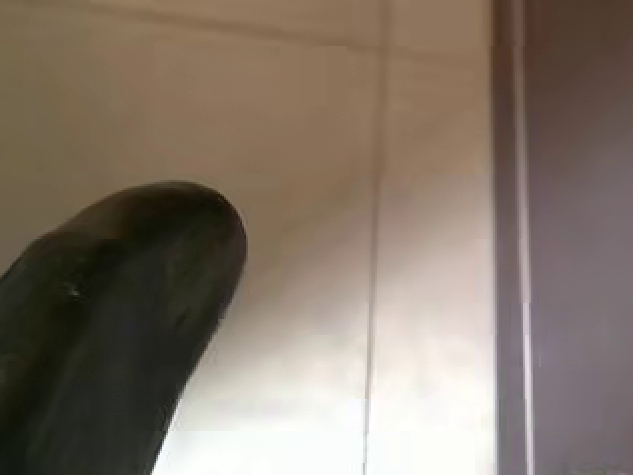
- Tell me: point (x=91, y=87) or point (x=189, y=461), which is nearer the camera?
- Point (x=189, y=461)
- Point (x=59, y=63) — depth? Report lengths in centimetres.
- 80.5 centimetres
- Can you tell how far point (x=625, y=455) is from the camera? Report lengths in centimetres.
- 70.6 centimetres
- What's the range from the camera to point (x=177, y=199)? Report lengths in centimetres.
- 9.3 centimetres
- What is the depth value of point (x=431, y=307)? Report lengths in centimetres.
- 73.2 centimetres
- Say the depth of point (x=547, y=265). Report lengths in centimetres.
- 75.4 centimetres
